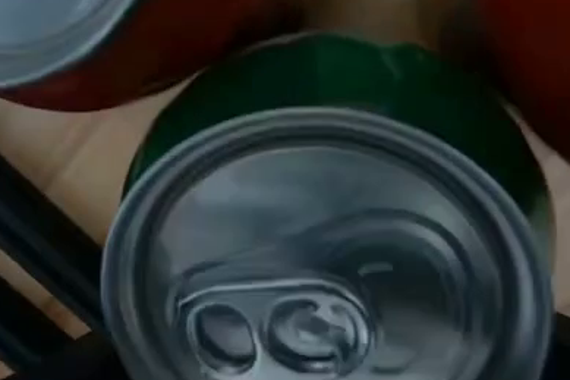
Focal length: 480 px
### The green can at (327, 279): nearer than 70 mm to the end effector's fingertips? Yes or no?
yes

